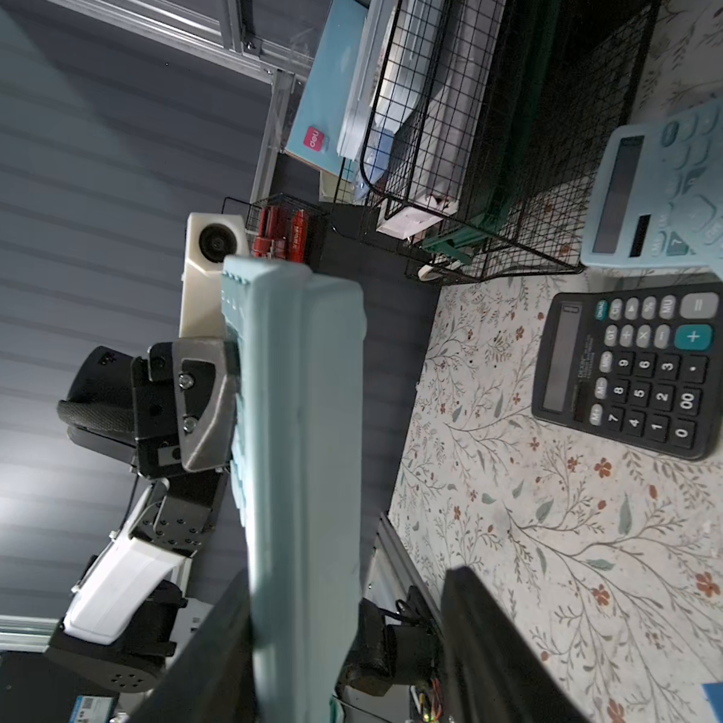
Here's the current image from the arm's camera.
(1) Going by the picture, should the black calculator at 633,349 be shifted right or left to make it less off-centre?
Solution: Left.
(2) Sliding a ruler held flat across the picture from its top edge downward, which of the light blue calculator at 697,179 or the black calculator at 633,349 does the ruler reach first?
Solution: The light blue calculator.
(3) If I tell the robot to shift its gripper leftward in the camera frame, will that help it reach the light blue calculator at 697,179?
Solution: No.
